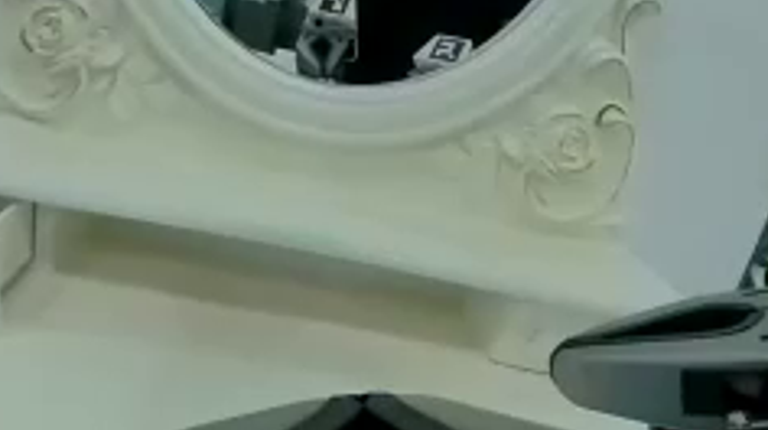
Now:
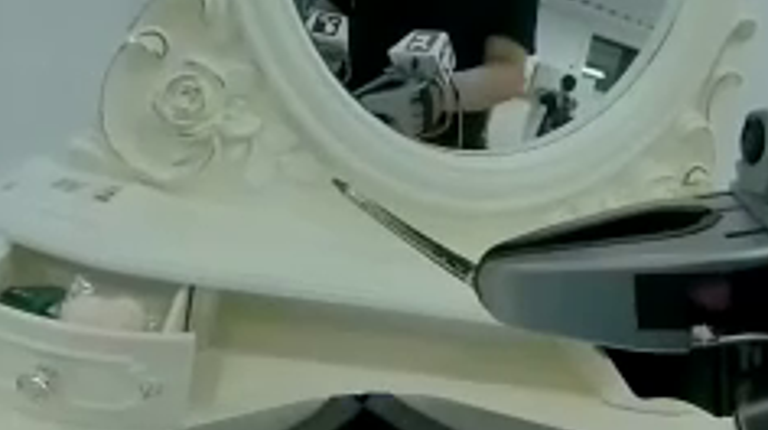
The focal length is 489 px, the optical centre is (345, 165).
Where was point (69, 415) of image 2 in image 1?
out of view
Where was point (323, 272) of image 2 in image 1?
[160, 195]
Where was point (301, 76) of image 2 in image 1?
[158, 6]
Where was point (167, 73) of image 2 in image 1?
[34, 5]
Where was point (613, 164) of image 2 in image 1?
[507, 97]
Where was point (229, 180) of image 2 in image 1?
[97, 111]
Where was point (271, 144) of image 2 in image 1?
[135, 75]
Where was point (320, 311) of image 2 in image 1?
[190, 246]
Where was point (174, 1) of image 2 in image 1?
out of view
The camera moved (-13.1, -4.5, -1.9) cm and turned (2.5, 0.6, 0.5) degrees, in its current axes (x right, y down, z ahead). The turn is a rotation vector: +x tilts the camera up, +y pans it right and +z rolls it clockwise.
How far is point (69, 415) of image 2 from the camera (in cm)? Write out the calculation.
Match in image 1: out of view, so can't triangulate
Estimated depth ≈ 26.8 cm
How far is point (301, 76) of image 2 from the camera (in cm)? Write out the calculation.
Match in image 1: (158, 6)
Lens distortion: too large to triangulate
Estimated depth ≈ 42.6 cm
